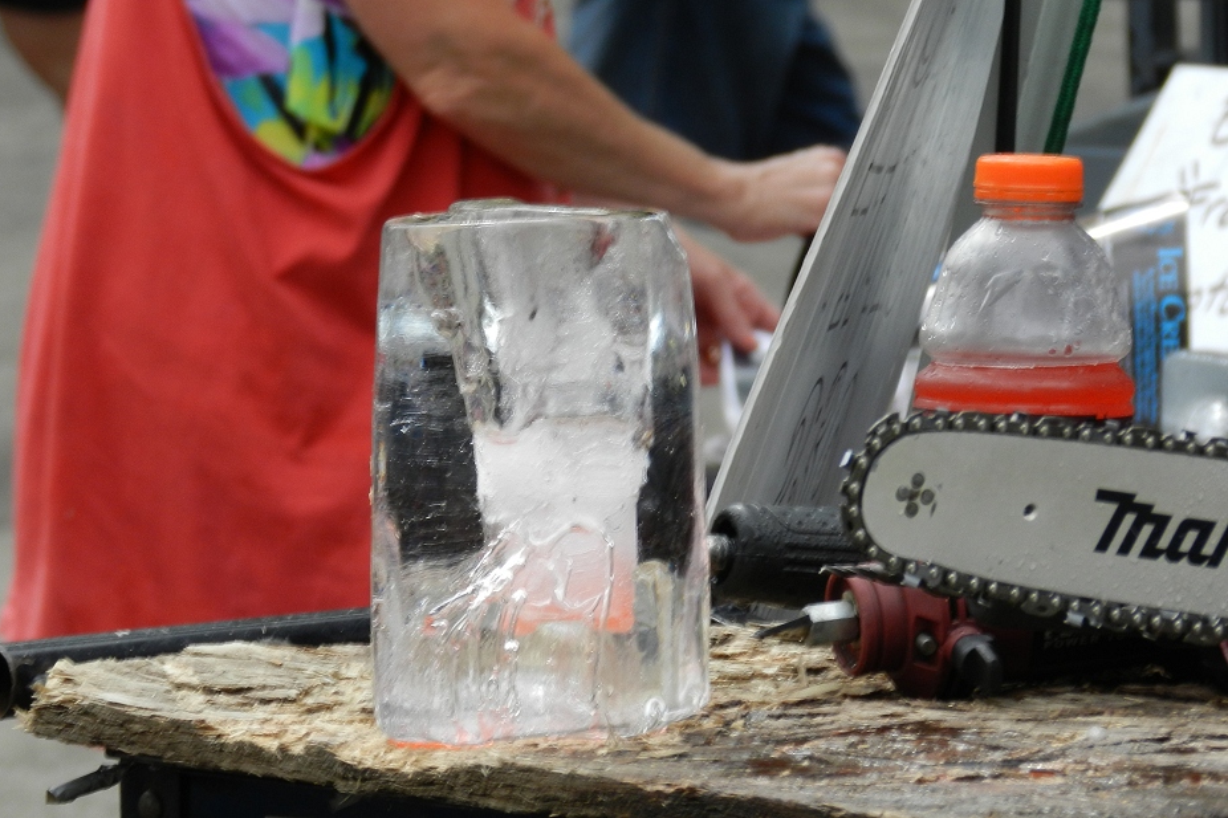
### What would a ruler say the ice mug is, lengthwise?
0.194 metres.

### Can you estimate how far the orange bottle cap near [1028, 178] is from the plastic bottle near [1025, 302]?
0.052 metres.

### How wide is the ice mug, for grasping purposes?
0.119 metres.

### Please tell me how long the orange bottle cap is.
0.041 metres.

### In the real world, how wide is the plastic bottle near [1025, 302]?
0.078 metres.

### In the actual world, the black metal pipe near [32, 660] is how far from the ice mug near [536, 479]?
0.205 metres.

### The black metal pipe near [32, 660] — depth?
1.143 metres.

